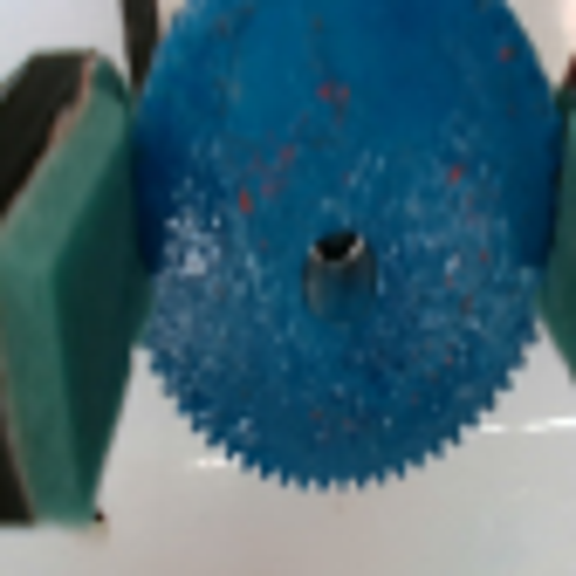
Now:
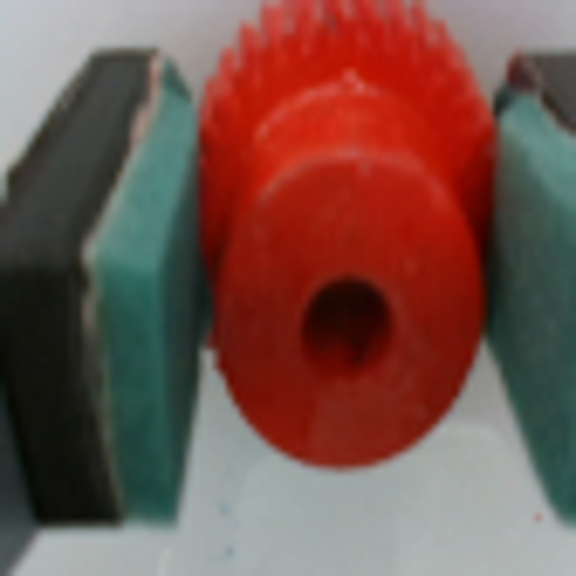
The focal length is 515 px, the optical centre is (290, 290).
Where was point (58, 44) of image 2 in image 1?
out of view
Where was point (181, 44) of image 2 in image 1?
out of view
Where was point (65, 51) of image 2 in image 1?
out of view
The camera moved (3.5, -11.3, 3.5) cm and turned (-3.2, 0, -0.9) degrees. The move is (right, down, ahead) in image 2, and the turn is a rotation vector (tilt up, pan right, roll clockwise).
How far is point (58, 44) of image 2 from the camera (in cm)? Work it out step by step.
In image 1: out of view, so can't triangulate
Estimated depth ~ 18.9 cm
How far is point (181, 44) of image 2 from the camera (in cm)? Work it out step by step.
In image 1: out of view, so can't triangulate
Estimated depth ~ 18.9 cm
